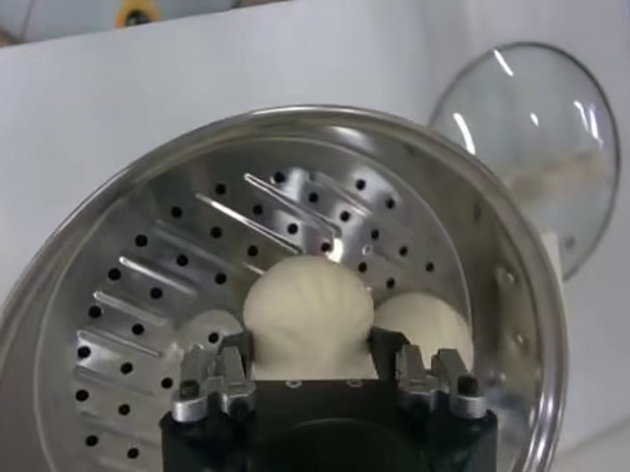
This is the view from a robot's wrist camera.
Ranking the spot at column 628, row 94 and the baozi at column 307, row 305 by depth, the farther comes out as the spot at column 628, row 94.
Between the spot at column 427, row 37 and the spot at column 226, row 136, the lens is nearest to the spot at column 226, row 136.
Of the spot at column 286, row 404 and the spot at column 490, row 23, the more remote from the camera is the spot at column 490, row 23.
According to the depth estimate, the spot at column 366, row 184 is 27 cm from the camera.
